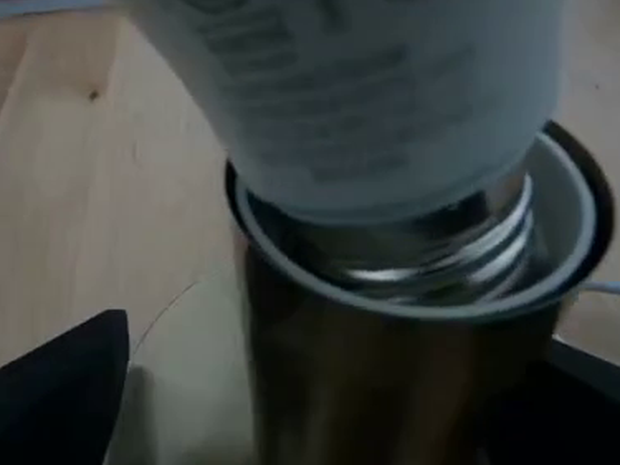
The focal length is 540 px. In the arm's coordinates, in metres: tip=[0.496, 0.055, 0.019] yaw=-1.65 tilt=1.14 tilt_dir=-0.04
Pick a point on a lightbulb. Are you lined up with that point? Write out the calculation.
Lightbulb: pixel (369, 52)
Going straight down, the gripper lands at: (293, 391)
Error right in the picture: about 0.006 m
Error up in the picture: about -0.020 m (as if seen from straight overhead; perspective puts the point's pixel above the landing spot)
Picture right, in the arm's axes = (cos(yaw), sin(yaw)) = (cos(-1.65), sin(-1.65)) = (-0.079, -0.997)
Picture up, in the arm's axes = (-sin(yaw), cos(yaw)) = (0.997, -0.079)
Move = error right * picture right + error up * picture up = 0.006 * (-0.079, -0.997) + (-0.020) * (0.997, -0.079) = (-0.020, -0.004) m
Target = tip + move = (0.496, 0.055) + (-0.020, -0.004) = (0.476, 0.051) m
Distance to move = sqrt((-0.020)^2 + (-0.004)^2) = 0.02040 m
Lined up (within 0.02 m)? 0.02040 >= 0.02, so no
